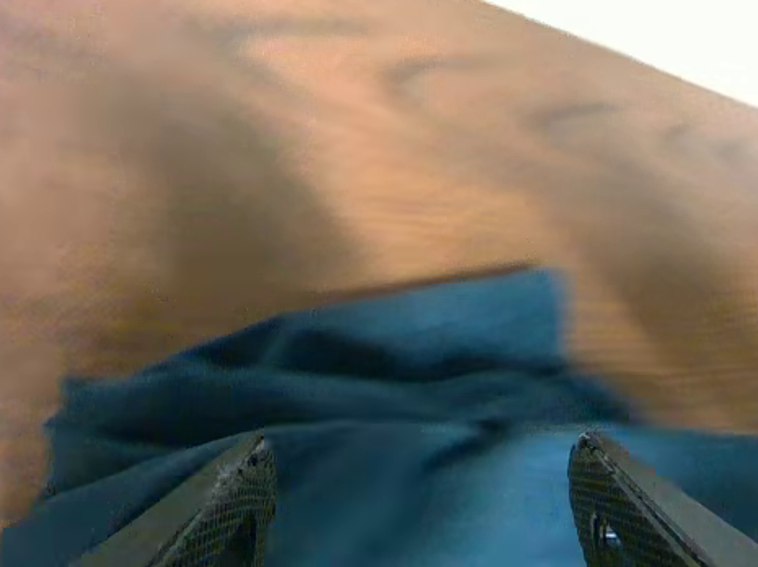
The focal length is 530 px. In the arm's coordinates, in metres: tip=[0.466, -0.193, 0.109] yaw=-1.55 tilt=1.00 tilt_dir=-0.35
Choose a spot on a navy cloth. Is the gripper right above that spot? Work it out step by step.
Navy cloth: at (411, 393)
Spot straight below the gripper: (258, 490)
Gap right in the picture: about 0.060 m
Gap up in the picture: about 0.042 m
Picture right, in the arm's axes = (cos(yaw), sin(yaw)) = (cos(-1.55), sin(-1.55)) = (0.021, -1.000)
Picture up, in the arm's axes = (-sin(yaw), cos(yaw)) = (1.000, 0.021)
Move = gap right * picture right + gap up * picture up = 0.060 * (0.021, -1.000) + 0.042 * (1.000, 0.021) = (0.043, -0.059) m
New position = tip + move = (0.466, -0.193) + (0.043, -0.059) = (0.509, -0.252) m
Length of the move = sqrt(0.043^2 + (-0.059)^2) = 0.073 m
Lined up (within 0.02 m)? 0.073 >= 0.02, so no
